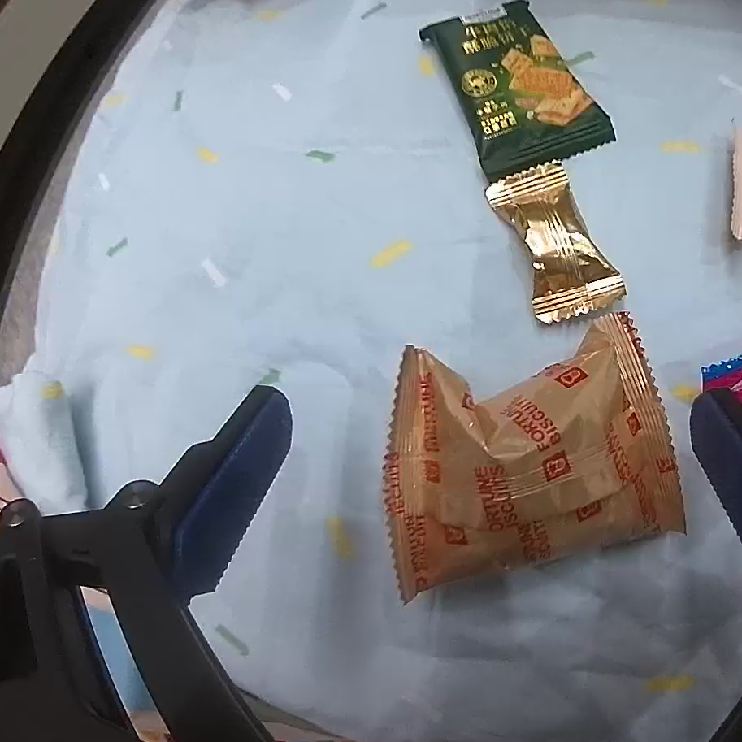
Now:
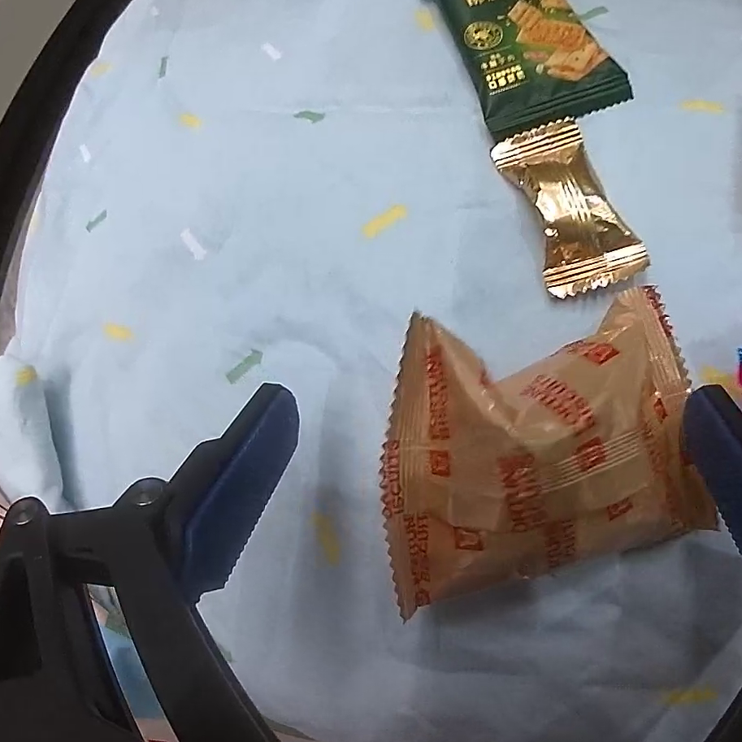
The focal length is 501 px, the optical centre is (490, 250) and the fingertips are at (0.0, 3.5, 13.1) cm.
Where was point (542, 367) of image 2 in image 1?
[522, 389]
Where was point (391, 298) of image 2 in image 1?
[396, 324]
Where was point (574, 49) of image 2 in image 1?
[561, 96]
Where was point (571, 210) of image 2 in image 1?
[556, 246]
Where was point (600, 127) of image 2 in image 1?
[585, 168]
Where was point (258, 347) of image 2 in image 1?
[275, 367]
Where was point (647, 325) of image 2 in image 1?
[620, 348]
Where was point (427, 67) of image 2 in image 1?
[427, 111]
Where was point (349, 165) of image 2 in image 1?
[358, 202]
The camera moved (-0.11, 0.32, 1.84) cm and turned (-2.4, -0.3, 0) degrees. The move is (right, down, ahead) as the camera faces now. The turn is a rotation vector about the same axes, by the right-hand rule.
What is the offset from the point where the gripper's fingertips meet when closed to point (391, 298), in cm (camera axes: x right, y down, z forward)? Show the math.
Same point in image 1: (396, 324)
Lens distortion: small
With the camera's turn undone = (396, 324) rotated by (2.4, 0.3, 0) degrees = (399, 303)
Shift in x = 399 - 391 = 8 px, too small to triangulate
Depth: about 14.4 cm
Right of the camera = (x - centre x) * depth / focal length = (391 - 490) * 14.4 / 501 = -2.8 cm
Down from the camera = (y - centre y) * depth / focal length = (298 - 250) * 14.4 / 501 = 1.4 cm
From the fingertips = (right, down, depth) - fingertips = (-2.8, 1.4, 14.4) - (0.0, 3.5, 13.1) = (-2.8, -2.1, 1.3) cm
Between the fingers? no
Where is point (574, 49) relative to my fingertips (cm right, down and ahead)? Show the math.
Same point in image 1: (561, 96)
Lens distortion: too large to triangulate
Depth: about 16.2 cm
Right of the camera: about 2.9 cm
Down from the camera: about -6.9 cm
From the fingertips = (right, down, depth) - fingertips = (2.9, -6.9, 16.2) - (0.0, 3.5, 13.1) = (2.9, -10.4, 3.1) cm
Between the fingers? no
